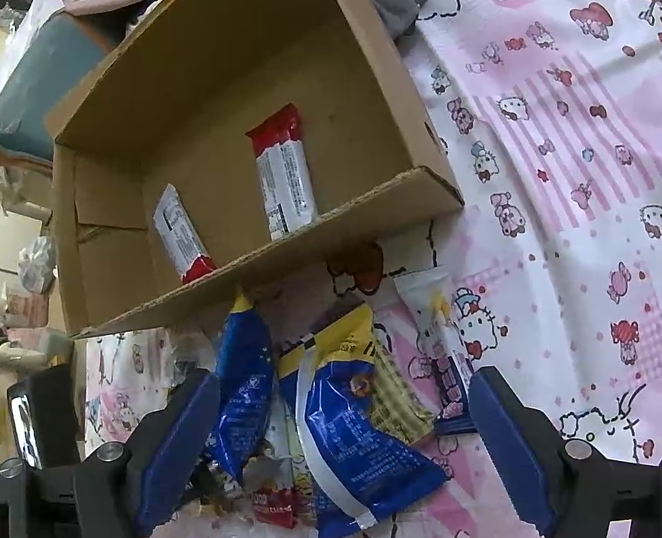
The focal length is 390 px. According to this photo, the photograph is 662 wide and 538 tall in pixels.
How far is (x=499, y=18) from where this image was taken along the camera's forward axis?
0.203m

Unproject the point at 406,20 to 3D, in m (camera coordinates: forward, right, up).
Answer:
(0.232, 0.053, 0.178)

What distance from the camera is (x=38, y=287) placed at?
1.838 meters

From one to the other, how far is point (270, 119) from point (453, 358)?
20.1 cm

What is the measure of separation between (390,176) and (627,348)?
16.2 cm

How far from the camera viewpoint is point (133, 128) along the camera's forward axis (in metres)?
0.300

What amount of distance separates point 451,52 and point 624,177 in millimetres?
145

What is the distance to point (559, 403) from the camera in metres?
0.148

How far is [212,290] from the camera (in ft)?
0.673

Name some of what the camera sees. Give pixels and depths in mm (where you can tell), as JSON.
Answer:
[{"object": "yellow pack", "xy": [352, 343], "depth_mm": 188}, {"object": "white pack", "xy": [431, 310], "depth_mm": 201}, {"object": "open cardboard box", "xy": [377, 42]}, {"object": "blue bag", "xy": [359, 448], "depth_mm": 163}]

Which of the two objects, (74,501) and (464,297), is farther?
(464,297)

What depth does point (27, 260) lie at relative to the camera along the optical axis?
5.889 feet

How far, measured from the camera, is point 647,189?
0.139 metres

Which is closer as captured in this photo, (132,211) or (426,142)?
(426,142)

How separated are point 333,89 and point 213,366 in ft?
0.720

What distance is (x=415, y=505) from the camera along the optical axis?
17.0 centimetres

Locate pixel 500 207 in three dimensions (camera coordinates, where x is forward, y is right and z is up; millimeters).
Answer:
(192, 91, 33)

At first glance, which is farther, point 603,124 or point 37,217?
point 37,217
